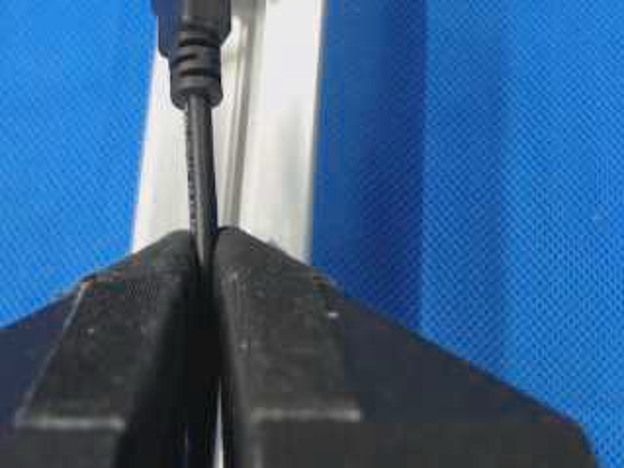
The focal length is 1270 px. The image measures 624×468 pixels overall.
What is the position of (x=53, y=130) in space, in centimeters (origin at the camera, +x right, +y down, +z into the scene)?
(-5.0, -2.0, 24.3)

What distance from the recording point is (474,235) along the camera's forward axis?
0.242m

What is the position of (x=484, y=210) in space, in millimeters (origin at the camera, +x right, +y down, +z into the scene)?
(32, -4, 244)

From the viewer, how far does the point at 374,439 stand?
3.18 inches

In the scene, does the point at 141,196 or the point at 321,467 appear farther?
the point at 141,196

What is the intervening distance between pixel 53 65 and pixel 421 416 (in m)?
0.178

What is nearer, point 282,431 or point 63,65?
point 282,431

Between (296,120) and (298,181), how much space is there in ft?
0.037

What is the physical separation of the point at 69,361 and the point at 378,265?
144mm

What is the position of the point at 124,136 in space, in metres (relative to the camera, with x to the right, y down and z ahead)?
(-0.036, -0.019, 0.244)

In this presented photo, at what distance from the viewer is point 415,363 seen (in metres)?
0.100

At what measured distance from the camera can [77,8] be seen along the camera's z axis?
254 millimetres

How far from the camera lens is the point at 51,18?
0.252 meters

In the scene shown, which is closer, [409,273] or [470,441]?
[470,441]

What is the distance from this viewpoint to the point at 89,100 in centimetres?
24.6

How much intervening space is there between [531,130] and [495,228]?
0.022 m

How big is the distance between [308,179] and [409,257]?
0.034m

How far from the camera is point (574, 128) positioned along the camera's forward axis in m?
0.252

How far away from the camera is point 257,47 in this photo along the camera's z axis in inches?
8.88

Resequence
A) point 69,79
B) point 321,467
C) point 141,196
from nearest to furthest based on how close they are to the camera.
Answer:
point 321,467, point 141,196, point 69,79

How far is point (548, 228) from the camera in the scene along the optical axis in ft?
0.799

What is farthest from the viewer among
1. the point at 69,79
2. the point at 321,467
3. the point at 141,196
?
the point at 69,79

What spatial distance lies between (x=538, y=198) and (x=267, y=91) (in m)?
0.059
